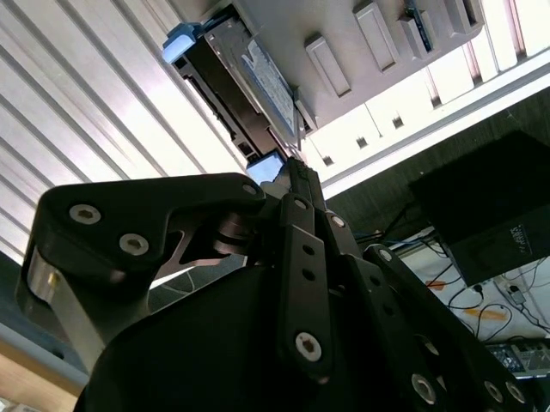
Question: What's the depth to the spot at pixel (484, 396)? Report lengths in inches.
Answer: It's about 2.9 in away.

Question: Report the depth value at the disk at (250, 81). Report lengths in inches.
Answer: Around 7.4 in.

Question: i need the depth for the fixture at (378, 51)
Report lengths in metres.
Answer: That's 0.289 m.

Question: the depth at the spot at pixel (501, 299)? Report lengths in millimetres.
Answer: 1484 mm from the camera.

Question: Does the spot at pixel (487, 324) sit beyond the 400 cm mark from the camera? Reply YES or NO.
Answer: NO

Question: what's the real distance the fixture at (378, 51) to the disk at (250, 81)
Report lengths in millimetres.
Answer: My estimate is 157 mm.

